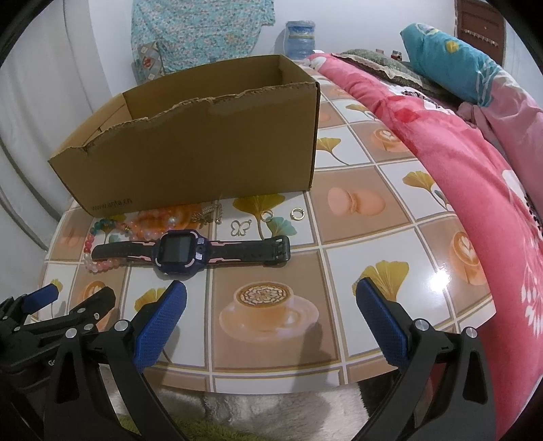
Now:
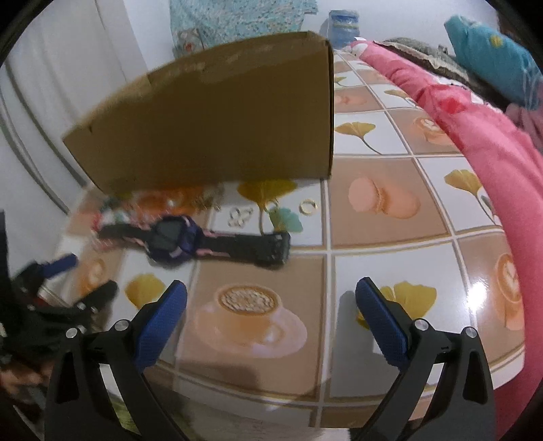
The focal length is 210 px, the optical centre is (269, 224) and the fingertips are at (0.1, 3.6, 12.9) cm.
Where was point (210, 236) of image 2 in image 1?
[218, 246]
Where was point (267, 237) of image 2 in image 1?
[269, 241]
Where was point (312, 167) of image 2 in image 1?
[296, 182]
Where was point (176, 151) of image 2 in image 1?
[176, 173]
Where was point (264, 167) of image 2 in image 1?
[256, 184]
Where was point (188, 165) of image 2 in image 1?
[186, 185]
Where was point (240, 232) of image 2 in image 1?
[244, 240]
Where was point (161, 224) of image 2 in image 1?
[168, 239]
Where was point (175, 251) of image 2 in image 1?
[190, 262]
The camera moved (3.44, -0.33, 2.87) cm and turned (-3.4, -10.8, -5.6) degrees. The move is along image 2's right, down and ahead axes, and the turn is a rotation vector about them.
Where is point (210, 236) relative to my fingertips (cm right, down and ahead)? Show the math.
Match in image 1: (218, 246)
Lens distortion: small
Without the rotation = (218, 246) rotated by (3.4, 10.8, 5.6) degrees = (257, 230)
Disparity in x = 257 - 210 = 47 px
Pixels from centre = 257 - 269 = -12 px
Depth = (focal length * move right - pixels from centre * move ahead) / disparity = (210 * 3.44 - (-12) * 2.87) / 47 = (722.4 - (-34.44)) / 47 = 756.84 / 47 = 16.1 cm
Right of the camera ≈ -4.7 cm
Down from the camera ≈ 1.0 cm
From the fingertips = (right, down, depth) - fingertips = (-4.7, 1.0, 16.1) - (0.1, 3.6, 12.9) = (-4.8, -2.6, 3.2) cm
Between the fingers? no
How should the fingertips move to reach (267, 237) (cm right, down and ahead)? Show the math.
Match in image 1: (269, 241)
Lens distortion: small
Without the rotation = (269, 241) rotated by (3.4, 10.8, 5.6) degrees = (308, 231)
Disparity in x = 308 - 267 = 41 px
Pixels from centre = 308 - 269 = 39 px
Depth = (focal length * move right - pixels from centre * move ahead) / disparity = (210 * 3.44 - 39 * 2.87) / 41 = (722.4 - 111.93) / 41 = 610.47 / 41 = 14.9 cm
Right of the camera = (x - centre x) * depth / focal length = (267 - 269) * 14.9 / 210 = -0.1 cm
Down from the camera = (y - centre y) * depth / focal length = (237 - 224) * 14.9 / 210 = 0.9 cm
From the fingertips = (right, down, depth) - fingertips = (-0.1, 0.9, 14.9) - (0.1, 3.6, 12.9) = (-0.2, -2.7, 2.0) cm
Between the fingers? no
